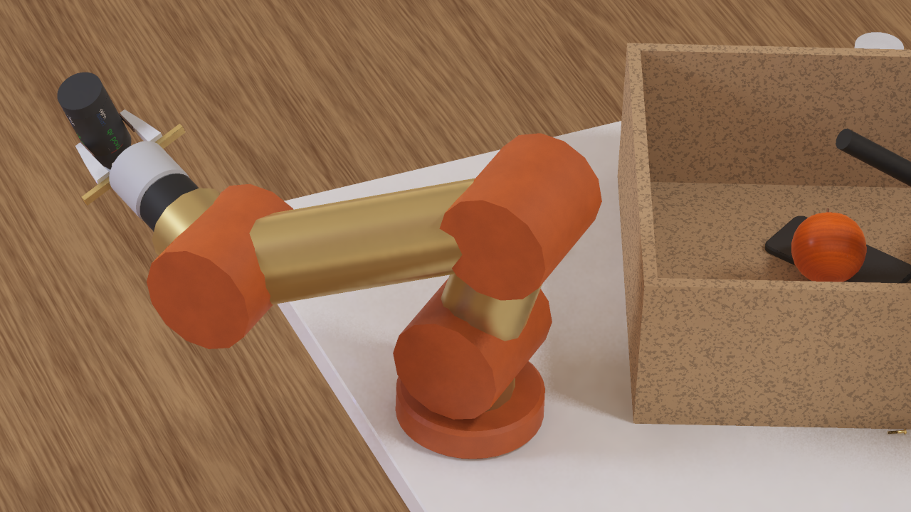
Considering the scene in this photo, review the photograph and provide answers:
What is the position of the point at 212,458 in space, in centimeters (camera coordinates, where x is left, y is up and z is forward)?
(29.2, -24.3, 476.3)

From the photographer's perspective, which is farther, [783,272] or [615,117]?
[615,117]

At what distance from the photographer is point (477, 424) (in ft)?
12.37

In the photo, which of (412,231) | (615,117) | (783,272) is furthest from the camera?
(615,117)

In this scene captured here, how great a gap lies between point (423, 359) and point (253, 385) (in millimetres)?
1152

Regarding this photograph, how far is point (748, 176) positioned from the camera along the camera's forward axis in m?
4.13

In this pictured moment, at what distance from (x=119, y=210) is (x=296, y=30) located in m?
0.47

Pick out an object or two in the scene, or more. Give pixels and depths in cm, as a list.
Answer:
- bottle (94,116): 381.5 cm

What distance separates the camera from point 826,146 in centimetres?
411.2

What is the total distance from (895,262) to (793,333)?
0.30 meters

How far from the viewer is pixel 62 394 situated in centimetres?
484.8

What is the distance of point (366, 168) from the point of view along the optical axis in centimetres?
523.3

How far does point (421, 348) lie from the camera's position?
12.256ft

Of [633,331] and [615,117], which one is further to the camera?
[615,117]

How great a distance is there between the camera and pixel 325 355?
12.803ft

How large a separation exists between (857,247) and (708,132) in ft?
0.76

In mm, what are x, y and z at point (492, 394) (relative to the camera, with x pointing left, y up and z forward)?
(-35, -130, 3725)

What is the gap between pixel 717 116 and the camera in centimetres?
408.8
